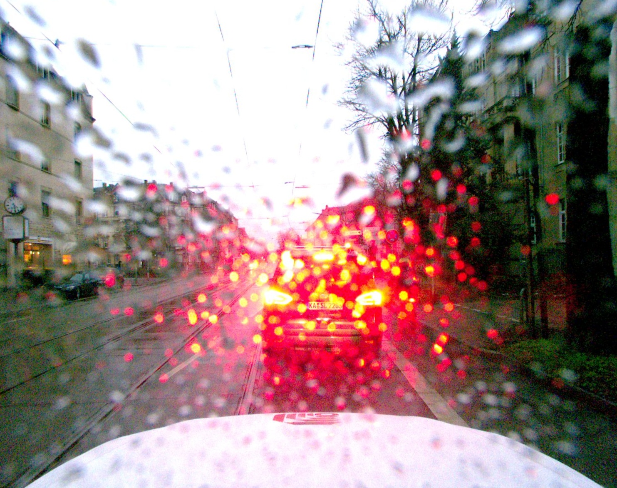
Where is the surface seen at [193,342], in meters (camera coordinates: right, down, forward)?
(-2.24, 1.89, 7.72)

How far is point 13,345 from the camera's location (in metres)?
7.78

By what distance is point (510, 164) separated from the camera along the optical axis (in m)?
22.4

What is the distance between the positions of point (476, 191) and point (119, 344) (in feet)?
68.2

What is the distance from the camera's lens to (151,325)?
9.87m

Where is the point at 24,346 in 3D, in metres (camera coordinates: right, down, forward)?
(-5.58, 1.99, 7.73)

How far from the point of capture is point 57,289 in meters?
20.6

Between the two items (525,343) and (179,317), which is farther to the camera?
(179,317)

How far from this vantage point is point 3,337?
8813 mm

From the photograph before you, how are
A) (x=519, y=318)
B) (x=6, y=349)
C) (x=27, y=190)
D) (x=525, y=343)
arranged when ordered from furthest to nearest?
(x=27, y=190)
(x=519, y=318)
(x=6, y=349)
(x=525, y=343)

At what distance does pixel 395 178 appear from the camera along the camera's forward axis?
56.3 ft

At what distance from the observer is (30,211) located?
28376mm

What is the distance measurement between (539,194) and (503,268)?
679 inches

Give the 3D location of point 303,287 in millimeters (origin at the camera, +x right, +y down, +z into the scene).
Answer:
(-71, 612, 5671)

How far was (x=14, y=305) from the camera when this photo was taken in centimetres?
1719

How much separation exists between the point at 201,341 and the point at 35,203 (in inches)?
1101

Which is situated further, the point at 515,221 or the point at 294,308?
the point at 515,221

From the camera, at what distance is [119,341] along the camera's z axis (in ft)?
25.9

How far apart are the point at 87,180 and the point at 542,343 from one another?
39.8 metres

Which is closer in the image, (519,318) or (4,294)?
(519,318)

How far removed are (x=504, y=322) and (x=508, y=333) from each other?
172 cm

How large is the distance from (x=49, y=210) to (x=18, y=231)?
12.4 meters

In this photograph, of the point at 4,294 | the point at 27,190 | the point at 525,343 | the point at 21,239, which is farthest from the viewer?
the point at 27,190
